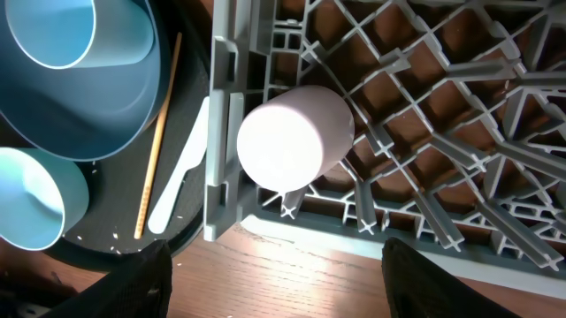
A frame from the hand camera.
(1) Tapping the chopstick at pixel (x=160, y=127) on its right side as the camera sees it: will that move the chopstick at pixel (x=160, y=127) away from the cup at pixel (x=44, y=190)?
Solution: no
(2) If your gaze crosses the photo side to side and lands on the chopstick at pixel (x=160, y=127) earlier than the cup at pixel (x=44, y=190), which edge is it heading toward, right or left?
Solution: left
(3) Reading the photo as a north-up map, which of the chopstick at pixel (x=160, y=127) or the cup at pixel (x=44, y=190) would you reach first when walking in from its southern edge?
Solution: the cup
